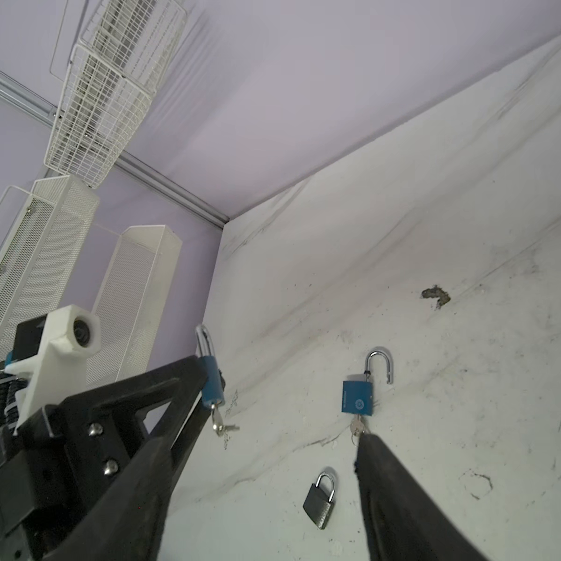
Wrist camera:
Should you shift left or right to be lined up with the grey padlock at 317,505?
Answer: right
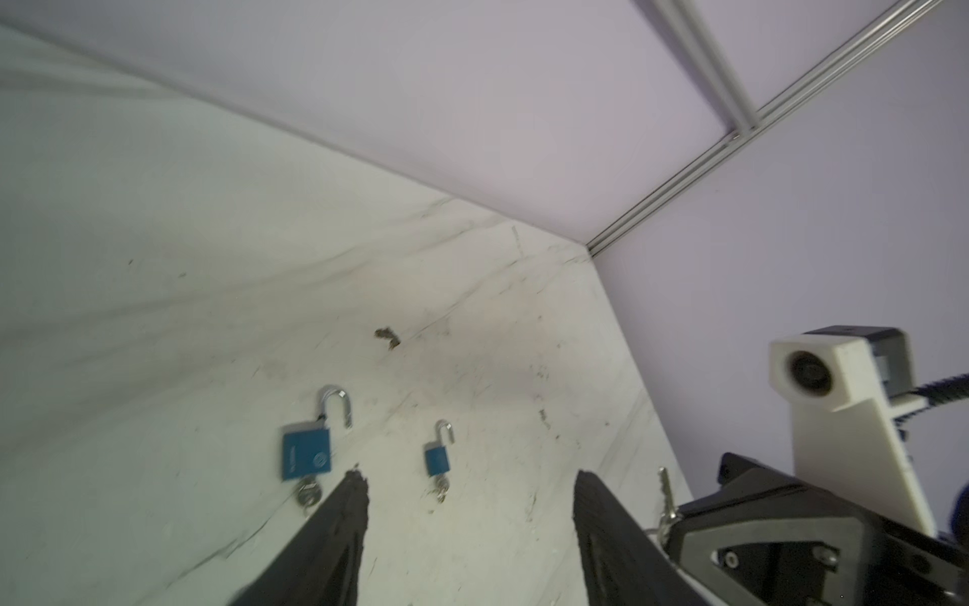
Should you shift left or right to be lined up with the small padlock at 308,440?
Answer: left
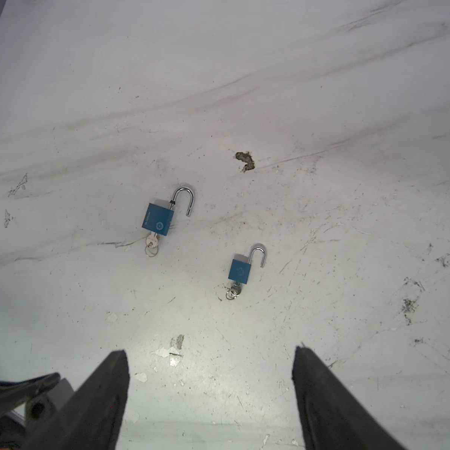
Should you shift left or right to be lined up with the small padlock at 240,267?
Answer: right
